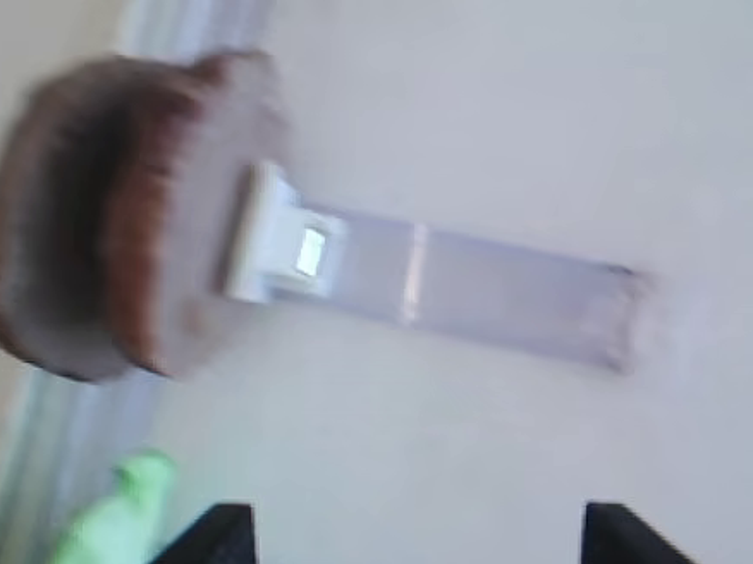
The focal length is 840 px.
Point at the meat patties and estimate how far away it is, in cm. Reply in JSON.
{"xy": [107, 241], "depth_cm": 19.0}
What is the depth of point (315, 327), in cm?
27.9
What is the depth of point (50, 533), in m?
0.289
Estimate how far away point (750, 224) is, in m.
0.266
